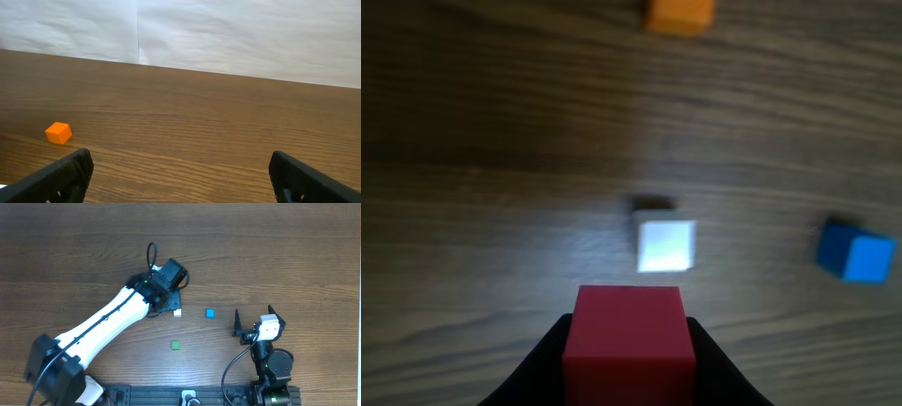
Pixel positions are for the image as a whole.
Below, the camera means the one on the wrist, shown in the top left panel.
**Question:** What direction, left or right, puts the gripper in line with the orange cube near x=58, y=134?
**Answer:** left

**Question:** remaining gripper advance to the orange cube near x=58, y=134? No need to be exact.
**Answer:** 0.15m

